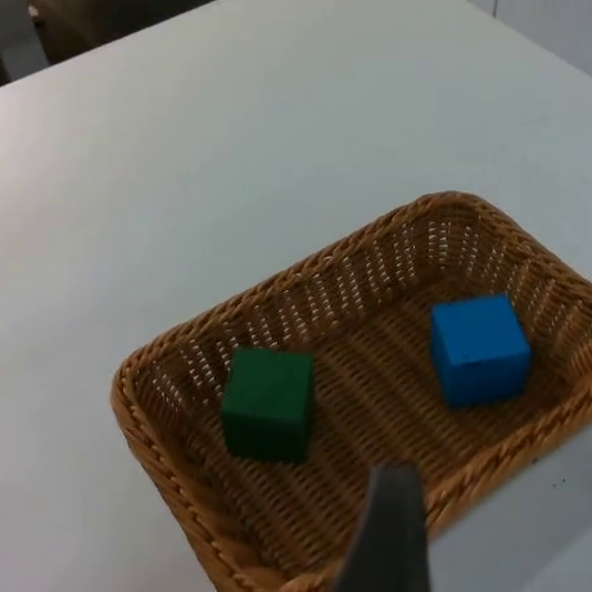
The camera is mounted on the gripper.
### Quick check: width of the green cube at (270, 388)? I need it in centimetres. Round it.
5

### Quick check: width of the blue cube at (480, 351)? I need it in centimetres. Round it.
7

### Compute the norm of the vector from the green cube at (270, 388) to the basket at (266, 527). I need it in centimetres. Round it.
8

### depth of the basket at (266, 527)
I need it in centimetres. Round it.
47

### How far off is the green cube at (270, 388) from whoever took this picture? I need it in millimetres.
466

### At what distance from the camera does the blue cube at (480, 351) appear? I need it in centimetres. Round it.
48

